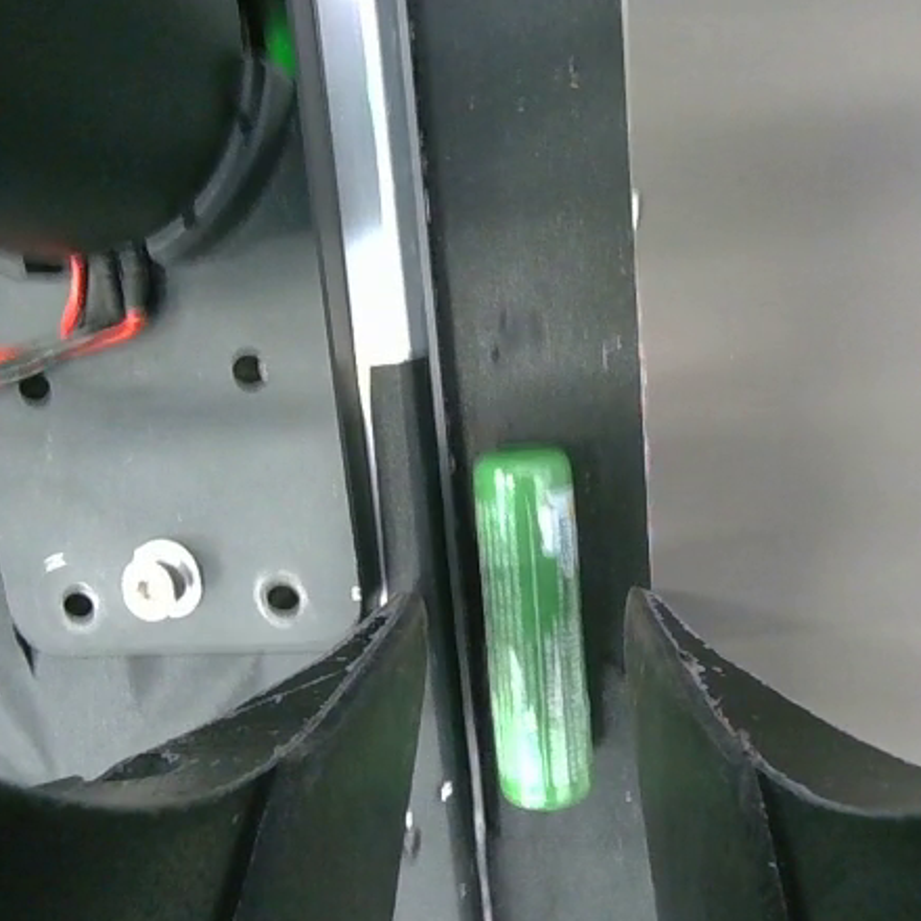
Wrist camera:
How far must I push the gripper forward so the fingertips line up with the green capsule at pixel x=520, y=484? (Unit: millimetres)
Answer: Estimated 17 mm.
